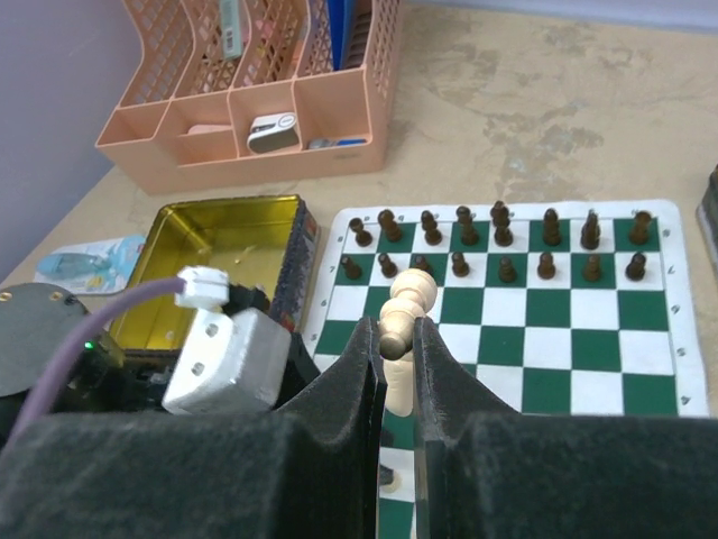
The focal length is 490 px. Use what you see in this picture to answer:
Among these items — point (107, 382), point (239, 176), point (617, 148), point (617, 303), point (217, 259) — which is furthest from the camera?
point (239, 176)

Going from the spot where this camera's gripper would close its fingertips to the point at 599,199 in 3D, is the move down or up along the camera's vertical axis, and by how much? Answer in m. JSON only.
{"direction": "up", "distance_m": 0.084}

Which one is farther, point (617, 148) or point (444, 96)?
point (444, 96)

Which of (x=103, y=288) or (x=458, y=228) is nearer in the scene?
(x=458, y=228)

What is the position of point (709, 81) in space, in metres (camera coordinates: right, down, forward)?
(0.360, -0.194, 0.468)

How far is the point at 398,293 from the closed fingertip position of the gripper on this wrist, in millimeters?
19

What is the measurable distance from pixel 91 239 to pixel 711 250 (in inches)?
26.95

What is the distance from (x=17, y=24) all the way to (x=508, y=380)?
68.0 centimetres

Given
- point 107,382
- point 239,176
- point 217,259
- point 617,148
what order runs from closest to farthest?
point 107,382 → point 617,148 → point 217,259 → point 239,176

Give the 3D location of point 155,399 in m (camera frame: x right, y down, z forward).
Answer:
(-0.111, 0.071, 0.277)

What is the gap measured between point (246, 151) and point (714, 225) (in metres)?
0.48

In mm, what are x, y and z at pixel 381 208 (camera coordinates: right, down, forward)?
(25, -64, 515)

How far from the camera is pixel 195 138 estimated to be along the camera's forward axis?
59.3 centimetres

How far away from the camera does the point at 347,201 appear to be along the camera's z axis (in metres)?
0.54

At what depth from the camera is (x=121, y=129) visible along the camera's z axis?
616 mm

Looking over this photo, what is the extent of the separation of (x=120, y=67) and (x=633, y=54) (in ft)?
2.19

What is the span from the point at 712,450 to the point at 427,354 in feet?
0.26

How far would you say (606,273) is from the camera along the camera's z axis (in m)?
0.40

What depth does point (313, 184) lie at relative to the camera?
570 mm

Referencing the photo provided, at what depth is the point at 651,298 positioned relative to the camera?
37.6cm

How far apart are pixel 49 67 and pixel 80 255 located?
0.24 metres

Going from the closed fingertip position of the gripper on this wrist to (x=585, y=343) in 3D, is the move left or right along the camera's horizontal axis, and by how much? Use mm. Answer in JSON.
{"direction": "right", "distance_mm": 169}

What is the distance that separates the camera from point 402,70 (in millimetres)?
630

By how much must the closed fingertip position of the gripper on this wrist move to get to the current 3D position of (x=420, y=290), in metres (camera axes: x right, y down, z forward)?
(0.009, -0.011, 0.016)

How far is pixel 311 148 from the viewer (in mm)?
554

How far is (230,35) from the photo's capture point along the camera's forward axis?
2.250 ft

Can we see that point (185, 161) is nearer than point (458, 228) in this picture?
No
